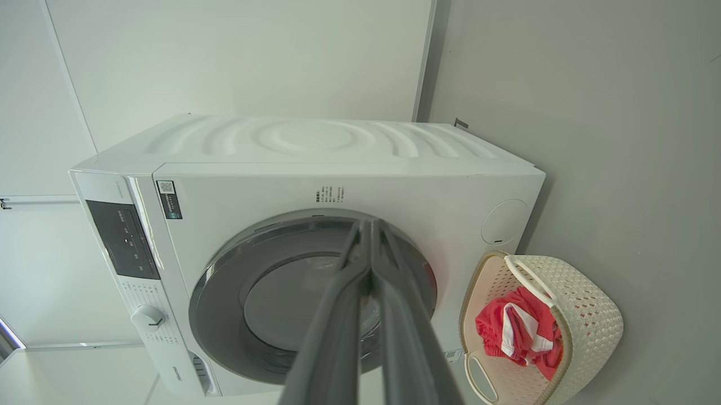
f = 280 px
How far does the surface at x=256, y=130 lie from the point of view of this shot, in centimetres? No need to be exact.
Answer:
59 centimetres
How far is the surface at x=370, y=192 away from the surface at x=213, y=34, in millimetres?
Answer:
732 millimetres
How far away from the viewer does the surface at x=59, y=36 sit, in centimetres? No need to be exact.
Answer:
72 centimetres
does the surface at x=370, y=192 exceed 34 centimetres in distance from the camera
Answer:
yep
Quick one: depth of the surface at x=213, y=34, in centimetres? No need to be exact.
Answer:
78 centimetres
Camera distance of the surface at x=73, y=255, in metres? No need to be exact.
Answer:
1.03 metres
